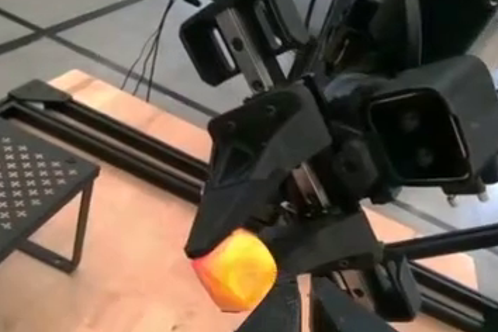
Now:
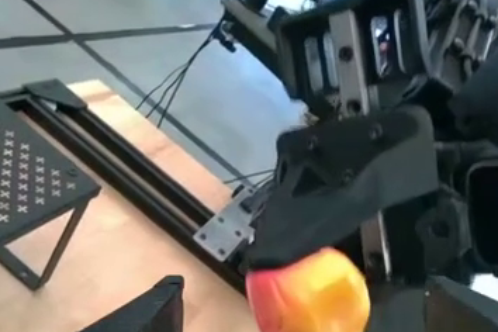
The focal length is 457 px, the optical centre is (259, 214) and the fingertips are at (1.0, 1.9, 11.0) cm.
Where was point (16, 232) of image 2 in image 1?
[35, 224]
